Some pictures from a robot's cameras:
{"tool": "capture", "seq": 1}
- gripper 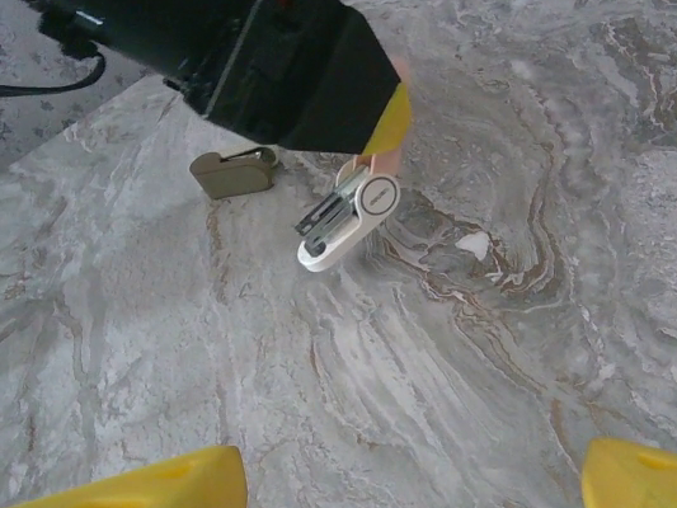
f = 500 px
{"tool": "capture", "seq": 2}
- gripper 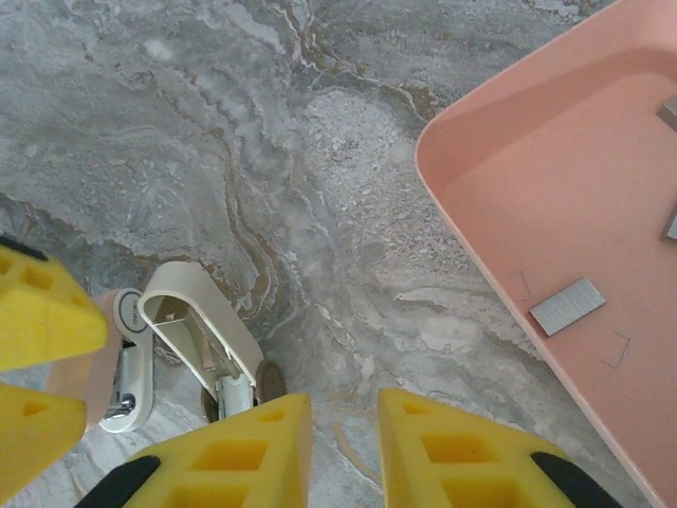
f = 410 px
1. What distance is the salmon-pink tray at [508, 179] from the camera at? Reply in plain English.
Judging by eye, the salmon-pink tray at [508, 179] is 0.186 meters from the camera.
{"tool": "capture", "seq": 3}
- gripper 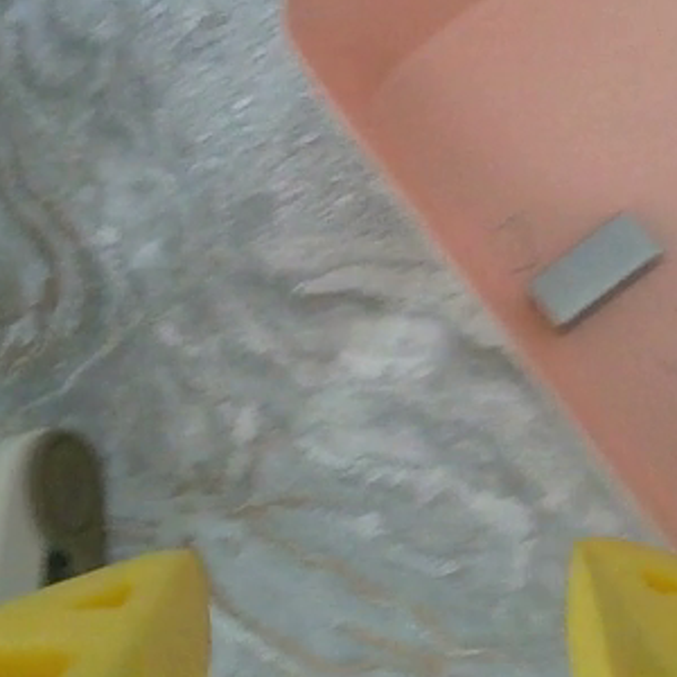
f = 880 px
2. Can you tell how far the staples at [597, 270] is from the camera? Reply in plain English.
The distance between the camera and the staples at [597, 270] comes out to 0.180 meters.
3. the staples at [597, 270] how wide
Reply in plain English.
The width of the staples at [597, 270] is 0.013 meters.
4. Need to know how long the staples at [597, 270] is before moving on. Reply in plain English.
The length of the staples at [597, 270] is about 0.027 meters.
